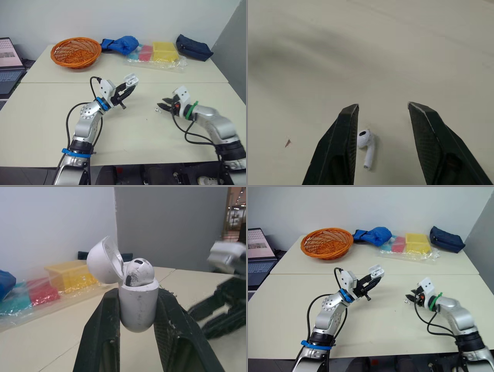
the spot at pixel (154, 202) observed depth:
80.0 cm.
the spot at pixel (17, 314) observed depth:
35.2 cm.
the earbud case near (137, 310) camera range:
7.3 cm.
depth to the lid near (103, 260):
6.8 cm.
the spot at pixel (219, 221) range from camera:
78.7 cm.
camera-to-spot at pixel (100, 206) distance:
80.0 cm.
